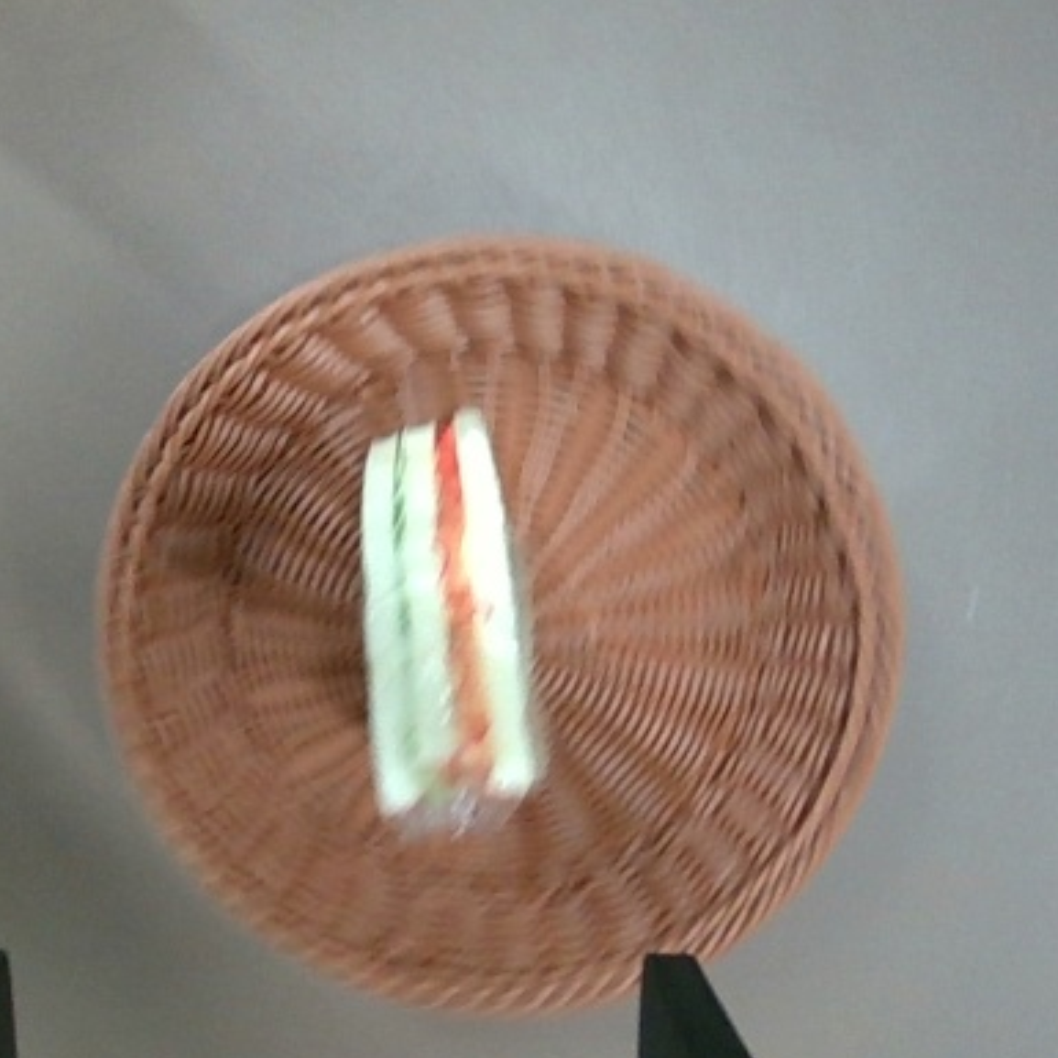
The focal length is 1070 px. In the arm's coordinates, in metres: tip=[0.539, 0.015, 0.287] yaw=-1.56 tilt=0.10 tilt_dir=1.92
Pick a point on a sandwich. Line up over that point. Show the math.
Sandwich: at (446, 627)
Going straight down, the gripper lands at: (424, 681)
Offset right in the picture: about 0.006 m
Offset up in the picture: about 0.015 m
Picture right, in the arm's axes = (cos(yaw), sin(yaw)) = (cos(-1.56), sin(-1.56)) = (0.011, -1.000)
Picture up, in the arm's axes = (-sin(yaw), cos(yaw)) = (1.000, 0.011)
Move = offset right * picture right + offset up * picture up = 0.006 * (0.011, -1.000) + 0.015 * (1.000, 0.011) = (0.015, -0.006) m
Target = tip + move = (0.539, 0.015) + (0.015, -0.006) = (0.554, 0.009) m
Distance to move = sqrt(0.015^2 + (-0.006)^2) = 0.016 m
Lined up to begin with (within 0.02 m)? 0.016 < 0.02, so yes
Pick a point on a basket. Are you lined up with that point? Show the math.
Basket: at (724, 586)
Going straight down, the gripper lands at: (424, 681)
Offset right in the picture: about 0.110 m
Offset up in the picture: about 0.016 m
Picture right, in the arm's axes = (cos(yaw), sin(yaw)) = (cos(-1.56), sin(-1.56)) = (0.011, -1.000)
Picture up, in the arm's axes = (-sin(yaw), cos(yaw)) = (1.000, 0.011)
Move = offset right * picture right + offset up * picture up = 0.110 * (0.011, -1.000) + 0.016 * (1.000, 0.011) = (0.017, -0.110) m
Target = tip + move = (0.539, 0.015) + (0.017, -0.110) = (0.556, -0.095) m
Distance to move = sqrt(0.017^2 + (-0.110)^2) = 0.111 m
Lined up (within 0.02 m)? 0.111 >= 0.02, so no
